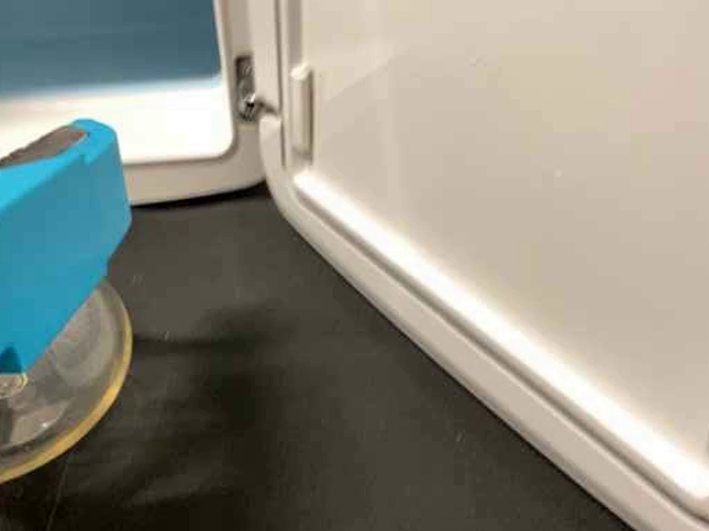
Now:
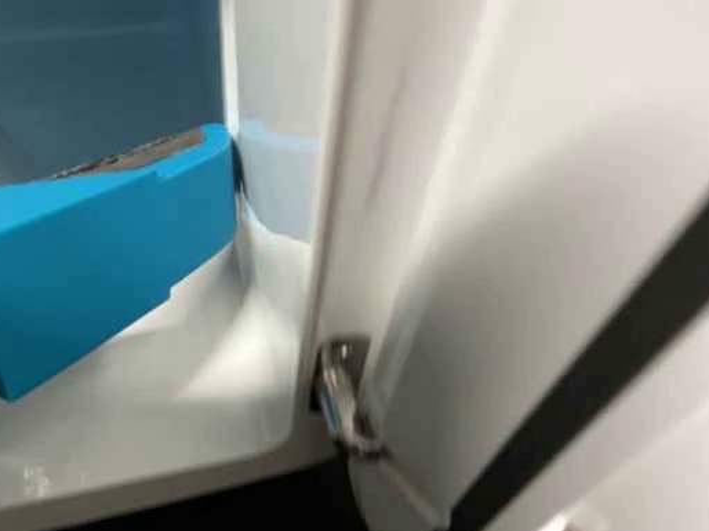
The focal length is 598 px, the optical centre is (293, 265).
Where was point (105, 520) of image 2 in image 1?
[136, 205]
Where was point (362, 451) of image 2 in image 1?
[249, 111]
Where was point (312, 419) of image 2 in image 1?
[240, 134]
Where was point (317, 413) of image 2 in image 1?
[242, 127]
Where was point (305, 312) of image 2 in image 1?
[221, 38]
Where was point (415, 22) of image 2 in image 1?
out of view
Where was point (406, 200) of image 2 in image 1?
out of view
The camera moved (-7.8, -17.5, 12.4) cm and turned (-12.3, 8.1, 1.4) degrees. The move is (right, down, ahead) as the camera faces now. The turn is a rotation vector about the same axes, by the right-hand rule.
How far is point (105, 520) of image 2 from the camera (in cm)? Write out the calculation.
Same point in image 1: (136, 205)
Lens distortion: small
Without the rotation = (136, 205) rotated by (12.3, -8.1, -1.4) degrees = (28, 69)
Parallax in y = 69 − 520 = -451 px
Pixels from centre = 69 − 265 = -196 px
Depth = (focal length × move down − pixels from centre × move ahead) / parallax = (598 × (-17.5) − (-196) × 12.4) / (-451) = (-10465 − (-2430.4)) / (-451) = -8034.6 / (-451) = 17.8 cm
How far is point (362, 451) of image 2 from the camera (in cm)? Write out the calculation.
Same point in image 1: (249, 111)
Lens distortion: small
Without the rotation = (249, 111) rotated by (12.3, -8.1, -1.4) degrees = (149, -39)
Parallax in y = -39 − 451 = -490 px
Pixels from centre = -39 − 265 = -304 px
Depth = (focal length × move down − pixels from centre × move ahead) / parallax = (598 × (-17.5) − (-304) × 12.4) / (-490) = (-10465 − (-3769.6)) / (-490) = -6695.4 / (-490) = 13.7 cm
